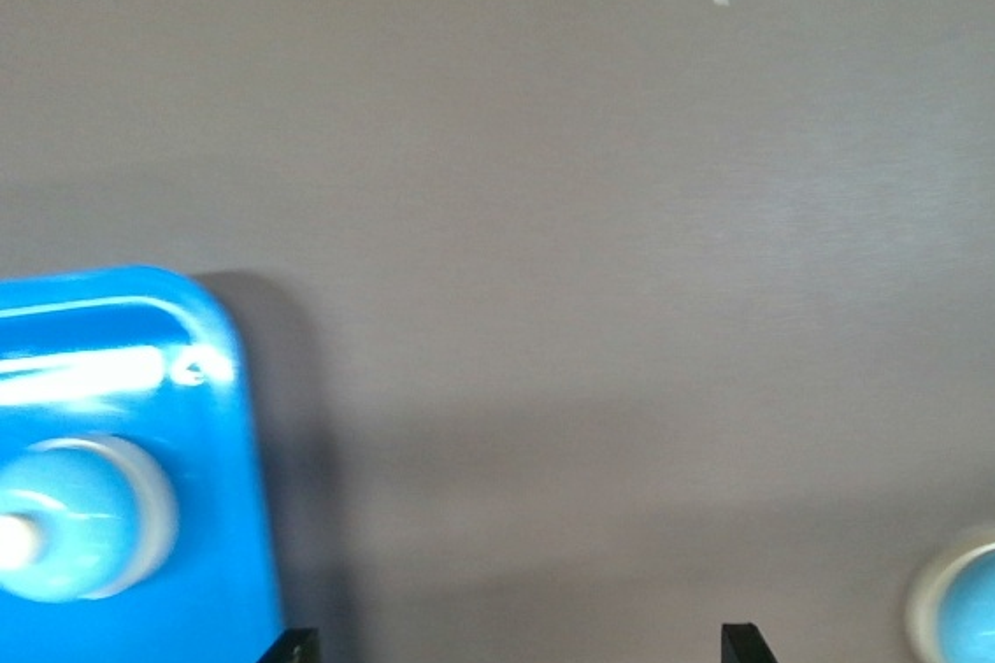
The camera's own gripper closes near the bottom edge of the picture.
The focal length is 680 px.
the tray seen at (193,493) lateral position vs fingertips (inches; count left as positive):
+5
